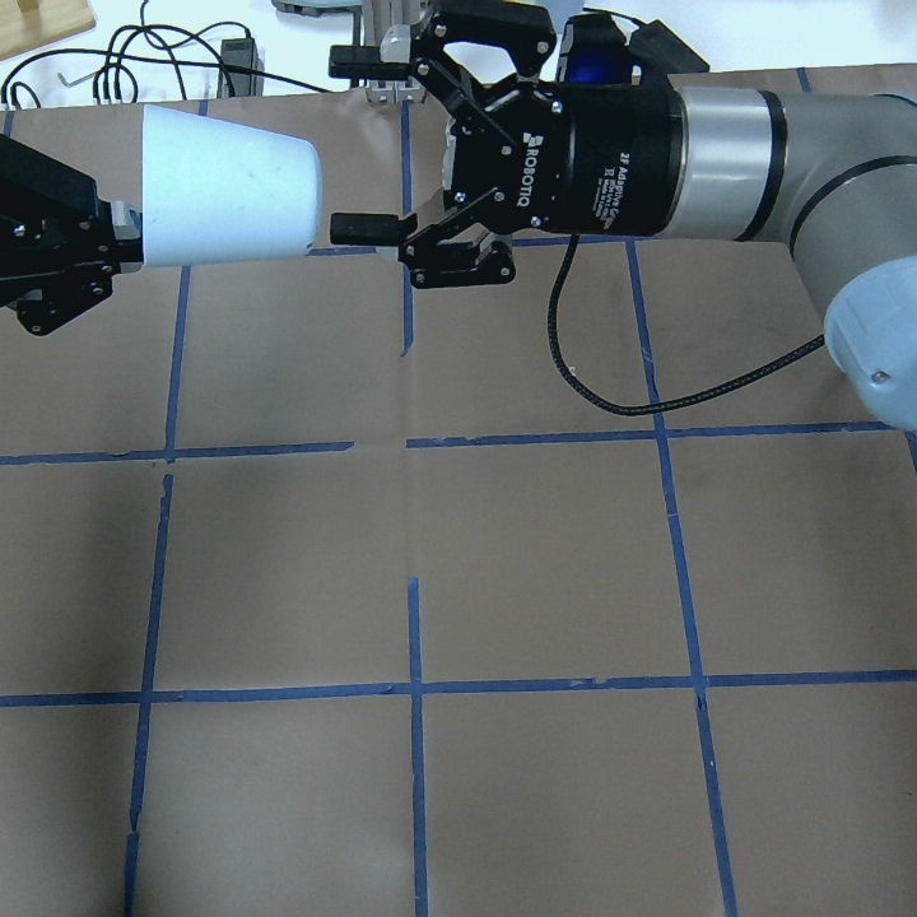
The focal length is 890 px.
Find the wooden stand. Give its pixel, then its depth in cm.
(4, 28), 126.0 cm
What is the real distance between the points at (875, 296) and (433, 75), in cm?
21.9
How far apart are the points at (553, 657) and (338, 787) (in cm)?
21.8
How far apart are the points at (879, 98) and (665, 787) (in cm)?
54.3
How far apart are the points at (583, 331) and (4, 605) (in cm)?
63.1
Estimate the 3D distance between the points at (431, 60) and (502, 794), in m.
0.574
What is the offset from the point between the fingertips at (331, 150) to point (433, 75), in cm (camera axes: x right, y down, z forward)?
5.1, -2.1, -4.1
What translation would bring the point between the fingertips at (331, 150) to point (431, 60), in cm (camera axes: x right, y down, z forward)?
4.9, -2.6, -4.6
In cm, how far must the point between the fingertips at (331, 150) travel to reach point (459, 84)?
7.6
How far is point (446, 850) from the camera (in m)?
0.724
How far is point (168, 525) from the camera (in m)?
0.864
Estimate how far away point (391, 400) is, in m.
0.905
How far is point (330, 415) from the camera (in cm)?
90.2
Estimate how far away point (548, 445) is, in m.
0.876
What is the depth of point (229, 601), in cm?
82.9
